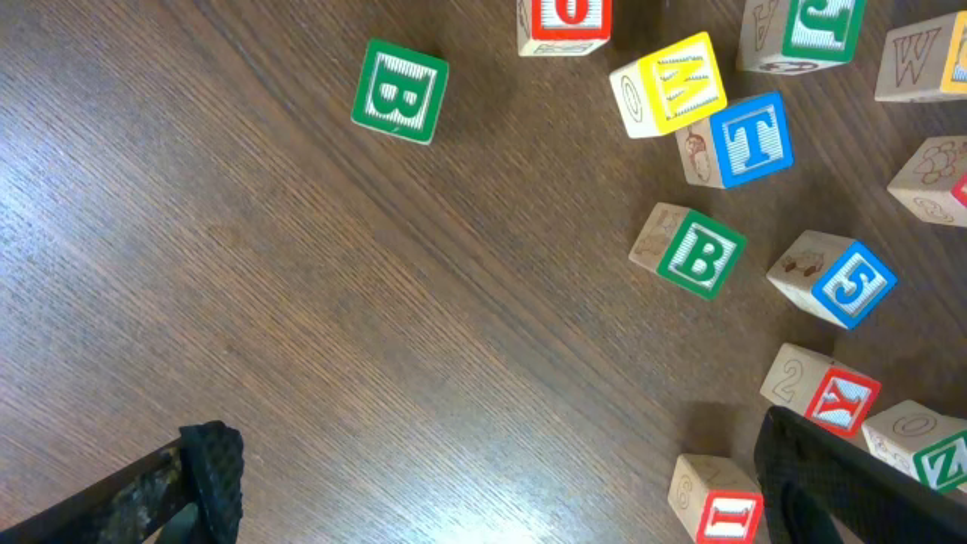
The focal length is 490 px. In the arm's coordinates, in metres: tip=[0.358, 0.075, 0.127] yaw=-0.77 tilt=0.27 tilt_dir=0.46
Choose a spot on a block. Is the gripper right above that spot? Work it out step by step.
Block: at (831, 277)
Where the gripper would land: (455, 285)
Offset right in the picture ≈ 0.163 m
Offset up in the picture ≈ 0.009 m
Picture right, in the arm's axes = (cos(yaw), sin(yaw)) = (cos(-0.77), sin(-0.77)) = (0.718, -0.696)
Picture up, in the arm's axes = (-sin(yaw), cos(yaw)) = (0.696, 0.718)
Move = offset right · picture right + offset up · picture up = 0.163 · (0.718, -0.696) + 0.009 · (0.696, 0.718) = (0.123, -0.107) m
Target = tip + move = (0.358, 0.075) + (0.123, -0.107) = (0.481, -0.032) m
Length of the move = √(0.123² + (-0.107)²) = 0.163 m
Lined up (within 0.02 m)? 0.163 ≥ 0.02, so no
